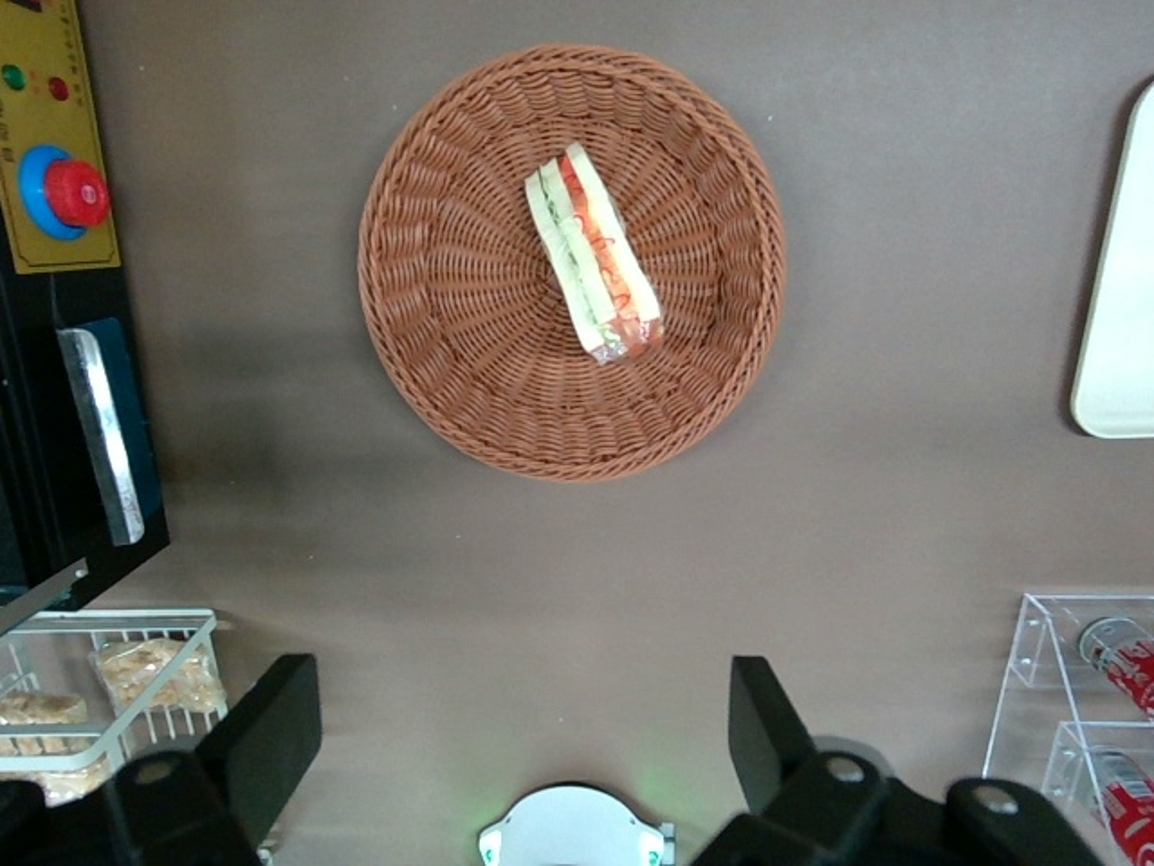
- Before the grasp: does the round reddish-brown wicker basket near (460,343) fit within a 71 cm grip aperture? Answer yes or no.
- yes
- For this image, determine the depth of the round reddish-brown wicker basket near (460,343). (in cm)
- 54.3 cm
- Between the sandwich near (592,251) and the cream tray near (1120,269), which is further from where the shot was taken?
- the cream tray
